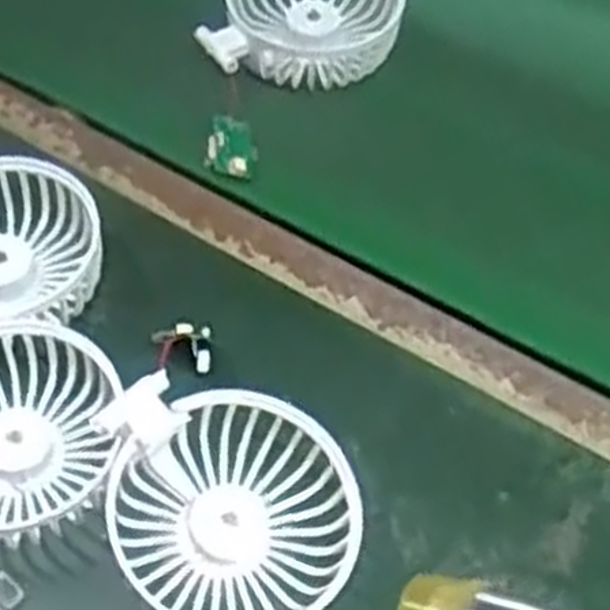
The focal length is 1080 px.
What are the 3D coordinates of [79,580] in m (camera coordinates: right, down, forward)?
(-0.086, 0.105, 0.398)

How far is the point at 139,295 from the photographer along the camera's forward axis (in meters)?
0.462

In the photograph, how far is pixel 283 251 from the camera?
0.494 metres

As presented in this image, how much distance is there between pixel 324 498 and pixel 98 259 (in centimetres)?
14.5

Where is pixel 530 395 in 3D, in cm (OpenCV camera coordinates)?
(9.1, 3.7, 44.9)

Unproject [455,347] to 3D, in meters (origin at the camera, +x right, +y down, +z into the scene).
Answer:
(0.063, 0.018, 0.464)

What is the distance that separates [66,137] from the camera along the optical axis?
522 millimetres

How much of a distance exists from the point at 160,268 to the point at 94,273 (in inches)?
1.16

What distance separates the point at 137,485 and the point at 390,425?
0.104 meters

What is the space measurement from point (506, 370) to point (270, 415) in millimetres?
112

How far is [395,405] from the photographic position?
0.434 metres

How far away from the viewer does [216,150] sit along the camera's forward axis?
518mm

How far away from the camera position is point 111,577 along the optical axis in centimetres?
39.8

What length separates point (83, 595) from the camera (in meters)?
0.397

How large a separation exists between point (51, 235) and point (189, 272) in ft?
0.204

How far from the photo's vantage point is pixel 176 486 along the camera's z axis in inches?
15.73

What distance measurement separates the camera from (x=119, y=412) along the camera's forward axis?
0.387m

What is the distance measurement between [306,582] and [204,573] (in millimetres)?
38
